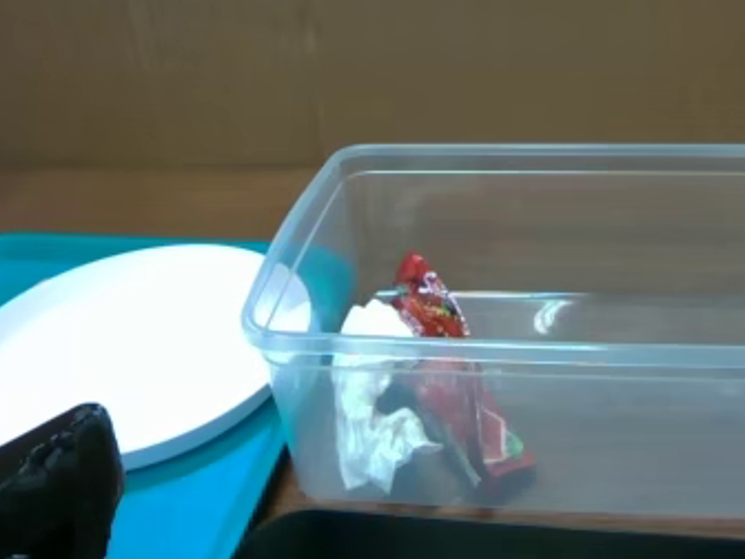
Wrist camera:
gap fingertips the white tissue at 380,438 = 20.7 centimetres
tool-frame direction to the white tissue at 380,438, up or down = Down
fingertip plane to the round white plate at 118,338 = 26.3 centimetres
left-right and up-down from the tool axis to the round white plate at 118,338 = 19.7 centimetres to the left and 18.1 centimetres down
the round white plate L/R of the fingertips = Left
